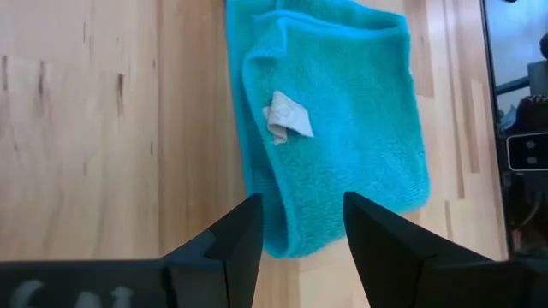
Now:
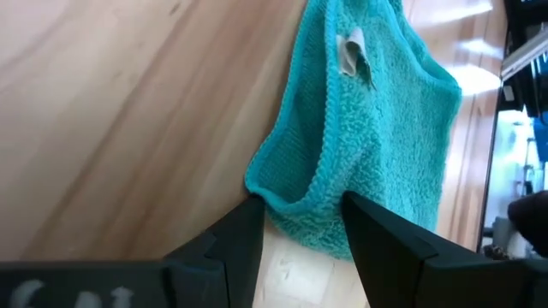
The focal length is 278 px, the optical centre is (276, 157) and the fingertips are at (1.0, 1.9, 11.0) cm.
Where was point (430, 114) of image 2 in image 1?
[385, 66]
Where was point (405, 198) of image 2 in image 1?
[388, 156]
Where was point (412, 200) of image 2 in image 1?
[395, 153]
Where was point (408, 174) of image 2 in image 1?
[383, 133]
